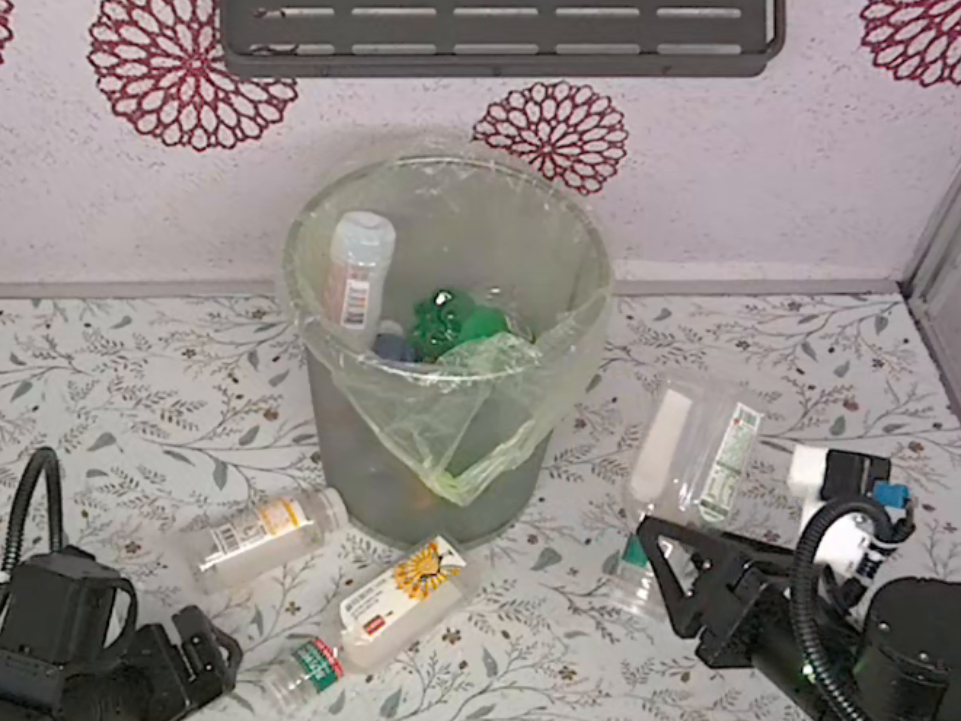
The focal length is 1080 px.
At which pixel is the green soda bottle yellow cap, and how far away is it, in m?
(441, 319), 0.889 m
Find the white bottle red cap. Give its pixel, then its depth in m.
(360, 258), 0.917 m
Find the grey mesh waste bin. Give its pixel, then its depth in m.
(447, 306), 0.897 m
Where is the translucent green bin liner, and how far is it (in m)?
(452, 294), 0.900 m
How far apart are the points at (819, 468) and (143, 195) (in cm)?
79.6
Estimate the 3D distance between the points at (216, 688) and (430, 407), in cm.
25.1
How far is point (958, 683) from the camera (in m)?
0.509
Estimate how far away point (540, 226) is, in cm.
93.4
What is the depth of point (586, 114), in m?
1.118
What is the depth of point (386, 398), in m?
0.808
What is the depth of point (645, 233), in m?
1.235
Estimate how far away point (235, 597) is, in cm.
98.6
